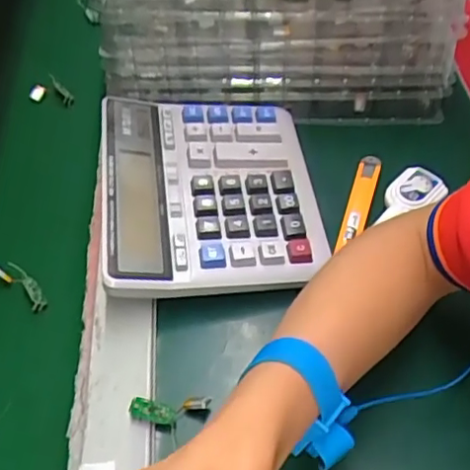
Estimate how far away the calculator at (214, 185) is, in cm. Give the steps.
Edge pixels: (100, 238), (327, 238)
Actual span ≈ 17.3 cm
Span in the image = 327 - 100 = 227 px
Focal length ≈ 600 px
Distance from the camera = focal length × actual span / span in the image = 600 × 17.3 / 227 = 45.7 cm
